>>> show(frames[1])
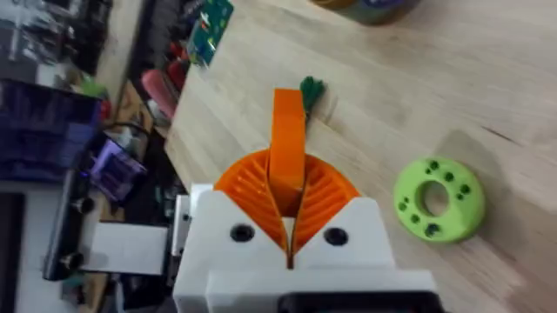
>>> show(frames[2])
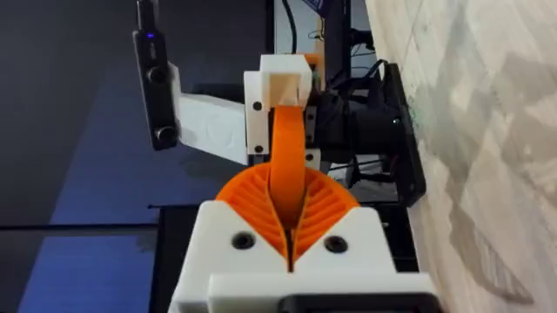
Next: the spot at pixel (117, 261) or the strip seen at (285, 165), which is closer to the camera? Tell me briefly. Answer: The strip seen at (285, 165), it seems.
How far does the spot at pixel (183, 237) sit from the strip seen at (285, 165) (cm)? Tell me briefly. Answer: approx 175.1 cm
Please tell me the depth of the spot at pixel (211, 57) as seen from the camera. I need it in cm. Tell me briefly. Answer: 247.5 cm, roughly.
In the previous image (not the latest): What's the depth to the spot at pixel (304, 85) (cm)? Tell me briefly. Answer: 51.1 cm from the camera.
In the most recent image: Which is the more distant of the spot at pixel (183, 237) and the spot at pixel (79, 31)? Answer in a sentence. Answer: It's the spot at pixel (79, 31).
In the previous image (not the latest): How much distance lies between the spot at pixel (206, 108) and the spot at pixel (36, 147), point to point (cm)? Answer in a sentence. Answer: My estimate is 91.7 cm.
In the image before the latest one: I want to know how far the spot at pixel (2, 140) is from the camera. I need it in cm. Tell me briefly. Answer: Approximately 119.8 cm.
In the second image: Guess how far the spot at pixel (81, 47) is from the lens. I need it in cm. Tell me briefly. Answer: 259.4 cm from the camera.
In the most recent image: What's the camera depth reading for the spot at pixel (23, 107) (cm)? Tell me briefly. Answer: Close to 248.1 cm.
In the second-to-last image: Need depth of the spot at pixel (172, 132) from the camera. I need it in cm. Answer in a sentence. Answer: The depth is 96.3 cm.
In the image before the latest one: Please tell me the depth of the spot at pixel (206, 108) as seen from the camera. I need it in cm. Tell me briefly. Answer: About 80.6 cm from the camera.
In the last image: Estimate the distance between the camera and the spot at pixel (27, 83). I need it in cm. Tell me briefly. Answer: Roughly 252.0 cm.
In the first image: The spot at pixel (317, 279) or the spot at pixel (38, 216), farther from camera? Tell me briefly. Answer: the spot at pixel (38, 216)
